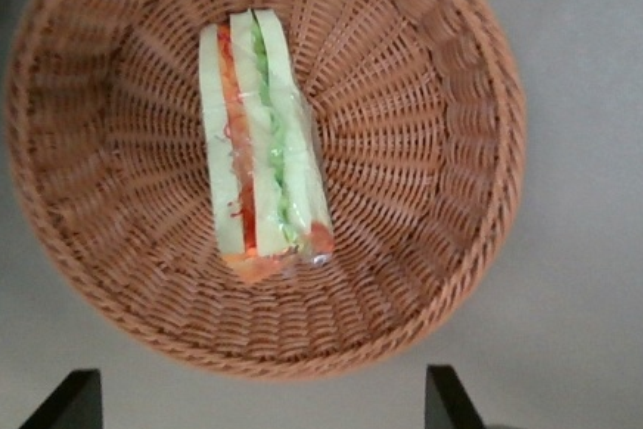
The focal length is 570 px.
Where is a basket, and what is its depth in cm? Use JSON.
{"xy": [457, 87], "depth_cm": 33.5}
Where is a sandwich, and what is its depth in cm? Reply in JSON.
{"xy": [258, 145], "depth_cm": 27.5}
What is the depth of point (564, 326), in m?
0.398
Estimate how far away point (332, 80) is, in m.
0.349
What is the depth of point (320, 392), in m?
0.421
